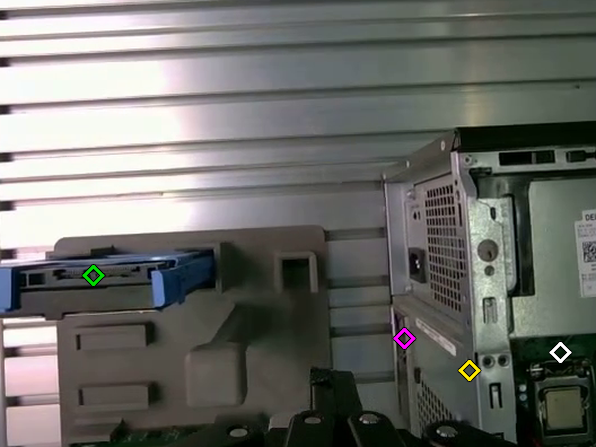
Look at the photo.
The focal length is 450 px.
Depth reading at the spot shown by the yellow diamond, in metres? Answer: 0.205
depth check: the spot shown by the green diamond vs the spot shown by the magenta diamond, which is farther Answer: spot shown by the magenta diamond
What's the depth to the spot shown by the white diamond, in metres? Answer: 0.353
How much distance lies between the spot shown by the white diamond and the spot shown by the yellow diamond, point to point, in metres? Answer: 0.201
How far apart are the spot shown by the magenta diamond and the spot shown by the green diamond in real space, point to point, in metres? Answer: 0.214
